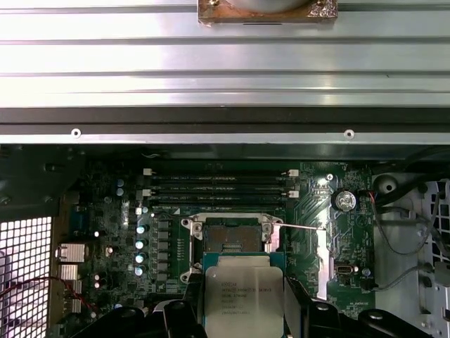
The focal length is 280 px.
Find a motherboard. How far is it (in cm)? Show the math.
Position in the image: (149, 216)
Edges: (67, 239), (372, 236)
Apparent size = √((372 − 67)² + (239 − 236)²) = 305 px
Real size ≈ 30.2 cm
Depth = focal length × real size / apparent size = 280 × 30.2 / 305 = 27.7 cm
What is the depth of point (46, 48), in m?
0.33
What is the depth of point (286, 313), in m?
0.14
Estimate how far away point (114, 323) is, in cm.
9.6
